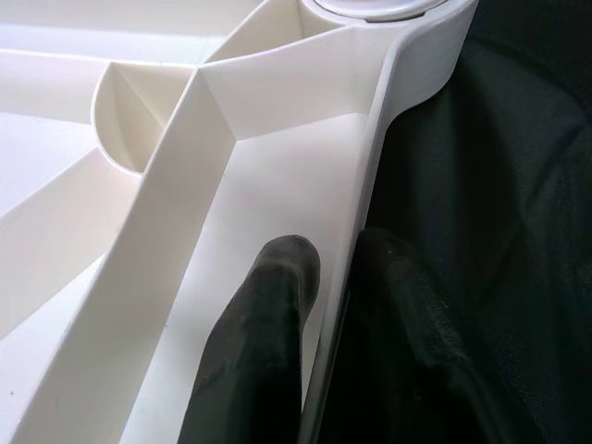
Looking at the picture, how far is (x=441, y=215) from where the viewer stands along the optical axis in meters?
0.12

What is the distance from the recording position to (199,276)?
0.441 ft

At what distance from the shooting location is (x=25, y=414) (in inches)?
3.22

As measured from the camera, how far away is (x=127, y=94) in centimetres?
14.8

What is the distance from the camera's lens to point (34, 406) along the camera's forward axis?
0.08 meters

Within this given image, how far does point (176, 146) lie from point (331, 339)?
87mm

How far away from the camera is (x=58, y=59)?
0.505 ft

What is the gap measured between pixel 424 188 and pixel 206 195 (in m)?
0.08

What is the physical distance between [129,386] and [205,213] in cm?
6.5

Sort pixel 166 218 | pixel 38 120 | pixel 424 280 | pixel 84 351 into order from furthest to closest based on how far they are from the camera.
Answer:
pixel 38 120, pixel 166 218, pixel 84 351, pixel 424 280

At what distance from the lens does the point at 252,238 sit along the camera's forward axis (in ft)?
0.45

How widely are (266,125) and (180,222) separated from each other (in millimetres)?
56

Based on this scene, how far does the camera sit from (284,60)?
0.13 metres

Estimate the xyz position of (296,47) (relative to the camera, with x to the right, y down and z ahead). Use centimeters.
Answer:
(-0.1, -5.9, 12.4)

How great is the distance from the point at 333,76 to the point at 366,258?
0.08 metres

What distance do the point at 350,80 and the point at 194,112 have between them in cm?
5.8

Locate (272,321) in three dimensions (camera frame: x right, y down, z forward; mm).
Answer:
(-4, 16, 62)

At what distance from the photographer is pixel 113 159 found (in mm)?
137

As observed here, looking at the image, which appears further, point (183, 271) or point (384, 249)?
point (183, 271)

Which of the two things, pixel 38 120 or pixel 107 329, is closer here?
pixel 107 329

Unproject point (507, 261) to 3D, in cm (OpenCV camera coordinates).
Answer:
(5.9, 1.1, 10.4)

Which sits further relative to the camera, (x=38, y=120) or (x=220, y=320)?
(x=38, y=120)

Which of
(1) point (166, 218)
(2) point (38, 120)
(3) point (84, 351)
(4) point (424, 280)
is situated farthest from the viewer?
(2) point (38, 120)
